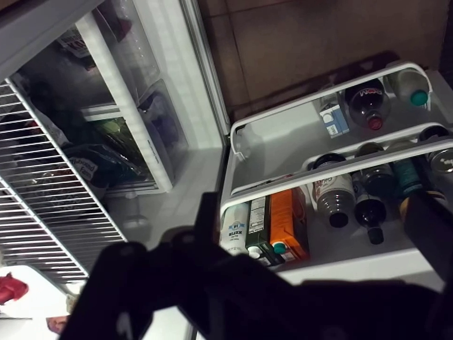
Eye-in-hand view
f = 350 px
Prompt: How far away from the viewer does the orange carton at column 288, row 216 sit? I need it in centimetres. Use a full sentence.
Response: From the viewpoint of this photo, the orange carton at column 288, row 216 is 79.4 cm away.

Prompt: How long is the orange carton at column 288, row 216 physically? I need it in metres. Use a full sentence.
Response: In the real world, the longest dimension of the orange carton at column 288, row 216 is about 0.169 m.

